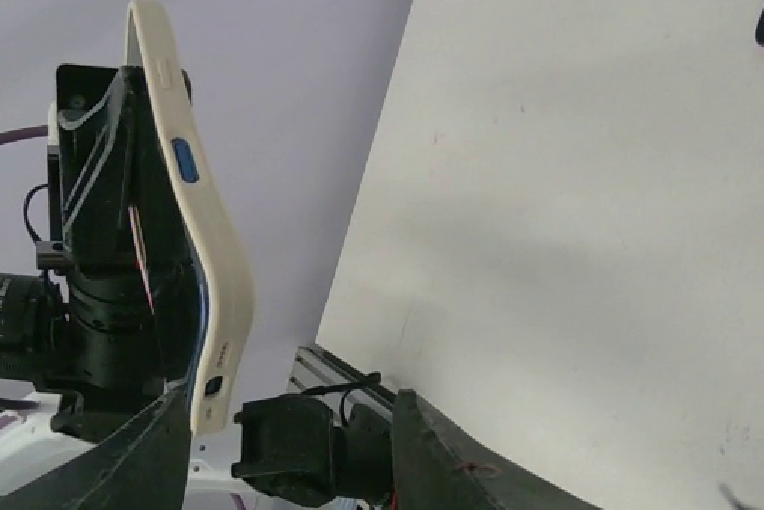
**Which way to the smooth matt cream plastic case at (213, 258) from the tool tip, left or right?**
Going by the photo, left.

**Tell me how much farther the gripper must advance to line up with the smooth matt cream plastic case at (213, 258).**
I'd say 1.5 in.

